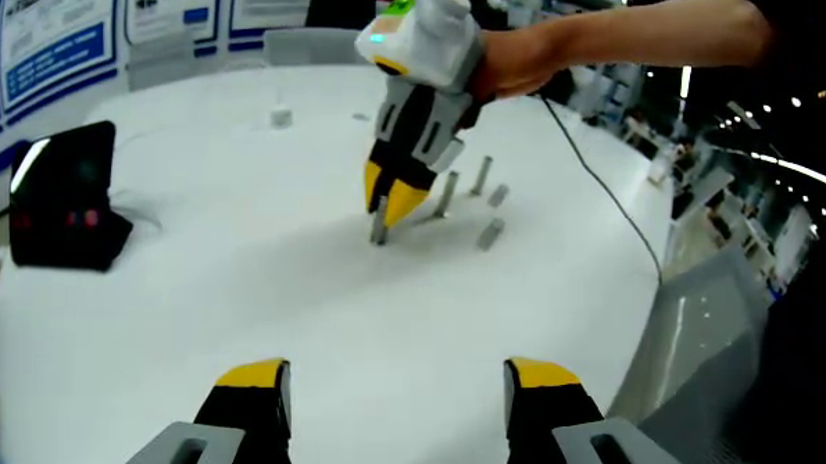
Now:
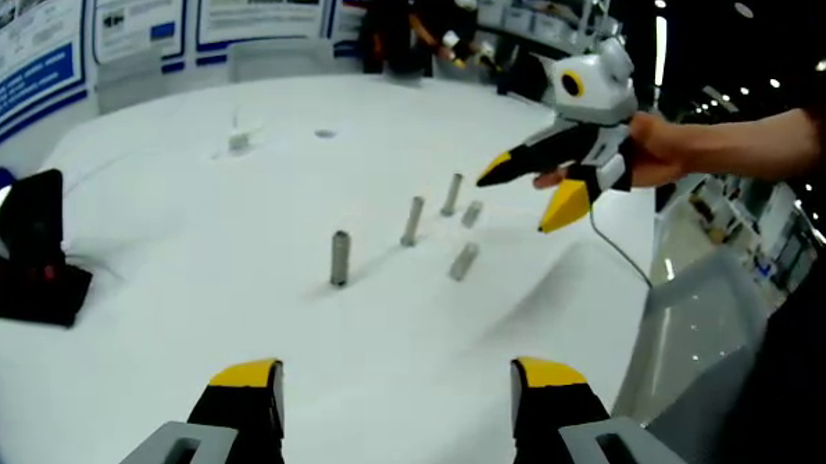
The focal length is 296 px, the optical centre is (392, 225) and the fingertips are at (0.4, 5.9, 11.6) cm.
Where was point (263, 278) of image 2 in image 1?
[297, 240]
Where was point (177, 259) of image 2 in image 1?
[213, 217]
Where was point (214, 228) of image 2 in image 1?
[252, 192]
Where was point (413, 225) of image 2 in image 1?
[445, 200]
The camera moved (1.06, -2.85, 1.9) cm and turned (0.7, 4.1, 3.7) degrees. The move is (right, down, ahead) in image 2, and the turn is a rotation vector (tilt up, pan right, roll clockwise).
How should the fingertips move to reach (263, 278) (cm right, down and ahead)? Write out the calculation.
Same point in image 1: (297, 240)
Lens distortion: too large to triangulate
Estimated depth ≈ 25.0 cm
Right of the camera ≈ -11.9 cm
Down from the camera ≈ 4.9 cm
From the fingertips = (right, down, depth) - fingertips = (-11.9, 4.9, 25.0) - (0.4, 5.9, 11.6) = (-12.3, -1.0, 13.4) cm
Would the fingertips close on that exact spot? no
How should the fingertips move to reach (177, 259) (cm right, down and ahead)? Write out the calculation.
Same point in image 1: (213, 217)
Lens distortion: too large to triangulate
Estimated depth ≈ 24.1 cm
Right of the camera ≈ -21.9 cm
Down from the camera ≈ 3.5 cm
From the fingertips = (right, down, depth) - fingertips = (-21.9, 3.5, 24.1) - (0.4, 5.9, 11.6) = (-22.3, -2.4, 12.5) cm
Would the fingertips close on that exact spot? no
